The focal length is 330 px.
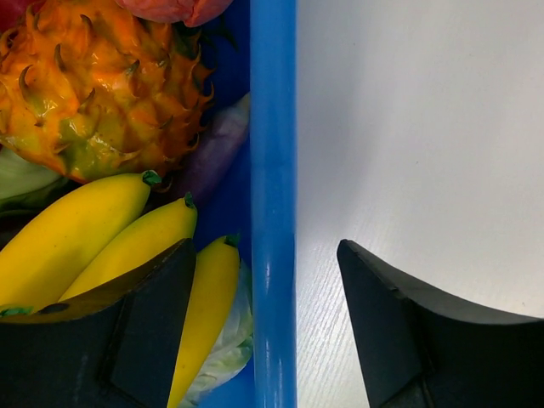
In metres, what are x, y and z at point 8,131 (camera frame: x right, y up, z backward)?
(-0.119, 0.034, -0.147)

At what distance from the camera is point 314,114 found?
0.806 ft

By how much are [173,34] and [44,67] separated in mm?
60

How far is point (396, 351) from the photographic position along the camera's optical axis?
84 millimetres

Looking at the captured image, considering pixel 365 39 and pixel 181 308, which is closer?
pixel 181 308

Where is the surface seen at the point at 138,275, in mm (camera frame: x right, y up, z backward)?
(-41, -21, -100)

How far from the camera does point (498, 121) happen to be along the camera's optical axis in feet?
0.758

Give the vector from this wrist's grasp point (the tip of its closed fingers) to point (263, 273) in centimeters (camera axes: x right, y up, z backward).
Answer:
(-0.2, -0.6, 2.1)

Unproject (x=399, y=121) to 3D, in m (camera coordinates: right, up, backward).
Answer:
(0.092, 0.062, -0.239)

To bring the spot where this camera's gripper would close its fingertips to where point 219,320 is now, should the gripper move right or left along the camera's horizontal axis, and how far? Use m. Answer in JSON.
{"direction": "left", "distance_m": 0.024}

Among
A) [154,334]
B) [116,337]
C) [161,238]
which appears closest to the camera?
[116,337]

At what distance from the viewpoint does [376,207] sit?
24.7cm

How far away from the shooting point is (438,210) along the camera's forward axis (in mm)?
241

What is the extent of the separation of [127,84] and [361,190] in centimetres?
17.0

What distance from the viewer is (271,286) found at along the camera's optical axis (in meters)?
0.128

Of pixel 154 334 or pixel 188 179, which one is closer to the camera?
pixel 154 334

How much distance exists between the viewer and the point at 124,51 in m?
0.146

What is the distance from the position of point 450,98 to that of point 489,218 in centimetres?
9.1

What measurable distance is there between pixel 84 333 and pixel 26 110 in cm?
12.6

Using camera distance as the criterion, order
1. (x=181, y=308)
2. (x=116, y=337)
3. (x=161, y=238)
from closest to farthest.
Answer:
(x=116, y=337) → (x=181, y=308) → (x=161, y=238)

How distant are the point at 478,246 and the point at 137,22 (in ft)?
0.842

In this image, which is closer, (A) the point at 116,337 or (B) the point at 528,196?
(A) the point at 116,337

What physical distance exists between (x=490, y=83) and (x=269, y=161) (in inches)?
7.83

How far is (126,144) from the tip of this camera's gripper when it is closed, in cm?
8.3

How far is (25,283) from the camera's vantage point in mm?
126

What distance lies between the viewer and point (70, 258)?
0.443ft

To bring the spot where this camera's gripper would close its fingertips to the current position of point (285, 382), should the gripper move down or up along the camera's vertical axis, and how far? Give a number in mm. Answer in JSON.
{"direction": "down", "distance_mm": 53}
